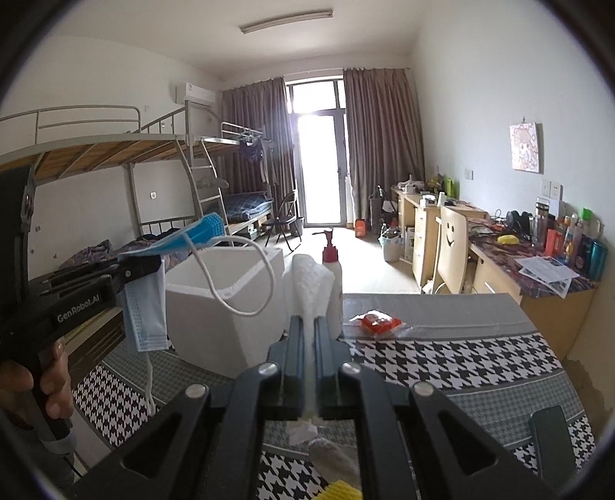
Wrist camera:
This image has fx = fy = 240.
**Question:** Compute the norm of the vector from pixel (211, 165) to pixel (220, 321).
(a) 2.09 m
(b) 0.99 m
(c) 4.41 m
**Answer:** (a) 2.09 m

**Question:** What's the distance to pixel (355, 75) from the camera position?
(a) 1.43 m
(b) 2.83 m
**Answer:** (b) 2.83 m

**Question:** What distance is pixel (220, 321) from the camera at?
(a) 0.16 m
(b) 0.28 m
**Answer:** (b) 0.28 m

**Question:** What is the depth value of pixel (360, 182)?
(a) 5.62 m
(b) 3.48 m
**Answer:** (b) 3.48 m

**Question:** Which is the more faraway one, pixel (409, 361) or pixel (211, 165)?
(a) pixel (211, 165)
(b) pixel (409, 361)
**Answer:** (a) pixel (211, 165)

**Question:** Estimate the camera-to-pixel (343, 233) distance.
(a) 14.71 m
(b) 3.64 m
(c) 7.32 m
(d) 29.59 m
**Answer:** (b) 3.64 m

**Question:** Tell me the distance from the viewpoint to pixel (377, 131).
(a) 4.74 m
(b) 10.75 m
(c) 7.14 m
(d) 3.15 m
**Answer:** (d) 3.15 m

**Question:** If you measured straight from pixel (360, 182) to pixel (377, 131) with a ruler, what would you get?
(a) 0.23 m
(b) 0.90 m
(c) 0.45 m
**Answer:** (b) 0.90 m

